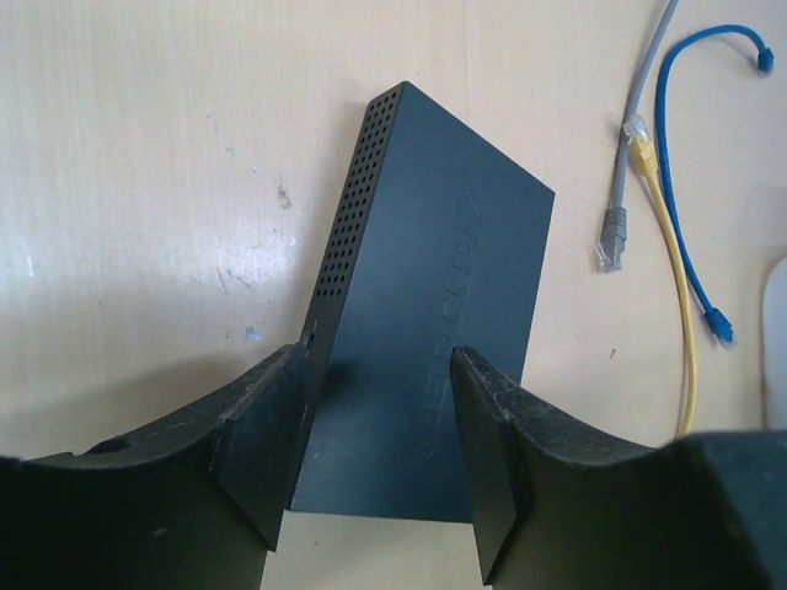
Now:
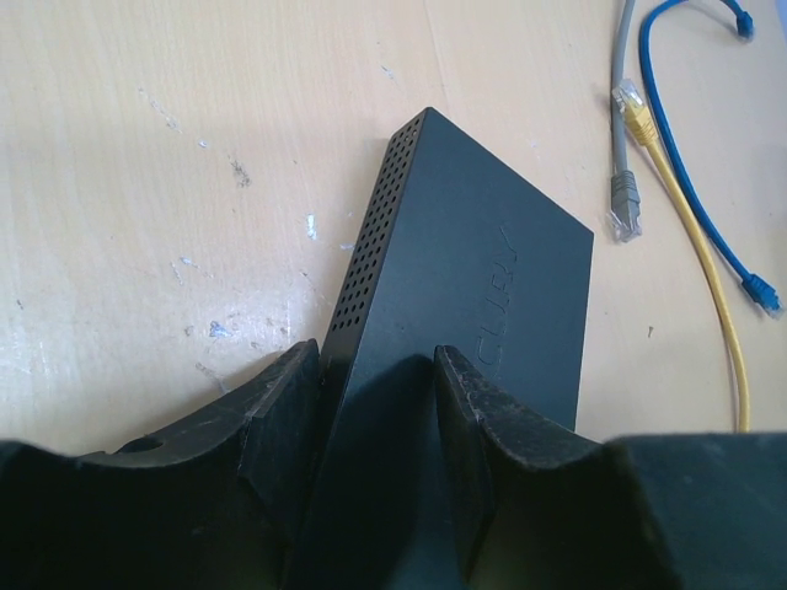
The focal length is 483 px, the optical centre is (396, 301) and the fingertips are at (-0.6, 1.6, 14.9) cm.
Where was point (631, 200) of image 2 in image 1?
[619, 237]
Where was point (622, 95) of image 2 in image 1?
[632, 130]
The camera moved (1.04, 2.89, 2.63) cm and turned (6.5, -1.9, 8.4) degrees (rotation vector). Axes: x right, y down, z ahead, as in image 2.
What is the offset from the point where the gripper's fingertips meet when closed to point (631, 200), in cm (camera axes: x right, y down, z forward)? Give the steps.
Match in image 1: (619, 237)
Lens distortion: small
Corrected for the turn = (619, 237) rotated by (-6.5, 1.9, -8.4) degrees = (628, 258)
Shift in y = 258 - 200 = 58 px
Pixels from centre = 258 - 301 = -43 px
Depth = (focal length · move down - pixels from centre · move ahead) / shift = (483 · 2.89 - (-43) · 2.63) / 58 = (1395.87 - (-113.09)) / 58 = 1508.96 / 58 = 26.0 cm
Right of the camera ≈ 12.8 cm
Down from the camera ≈ -5.5 cm
From the fingertips = (right, down, depth) - fingertips = (12.8, -5.5, 26.0) - (-0.6, 1.6, 14.9) = (13.4, -7.1, 11.1) cm
Between the fingers? no
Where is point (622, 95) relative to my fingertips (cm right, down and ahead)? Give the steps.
Match in image 1: (632, 130)
Lens distortion: small
Corrected for the turn = (632, 130) rotated by (-6.5, 1.9, -8.4) degrees = (620, 155)
Shift in y = 155 - 95 = 60 px
Pixels from centre = 155 - 301 = -146 px
Depth = (focal length · move down - pixels from centre · move ahead) / shift = (483 · 2.89 - (-146) · 2.63) / 60 = (1395.87 - (-383.98)) / 60 = 1779.85 / 60 = 29.7 cm
Right of the camera ≈ 14.1 cm
Down from the camera ≈ -12.9 cm
From the fingertips = (right, down, depth) - fingertips = (14.1, -12.9, 29.7) - (-0.6, 1.6, 14.9) = (14.7, -14.5, 14.8) cm
Between the fingers? no
